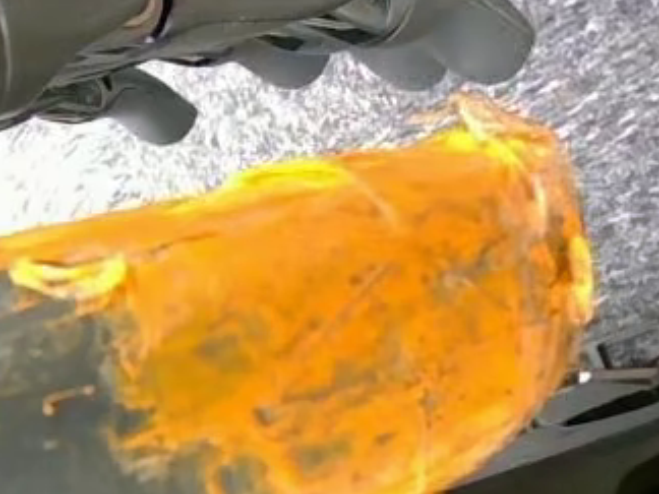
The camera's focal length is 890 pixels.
> Let me know the depth of pixel (180, 167). I need it in centimetres. Tell me briefly.
72.9 centimetres.
> Let me know the depth of pixel (338, 106). I need it in centimetres. Tell me briefly.
65.7 centimetres.
> Let me know the depth of pixel (562, 80). I need it in centimetres. Tell me briefly.
58.4 centimetres.
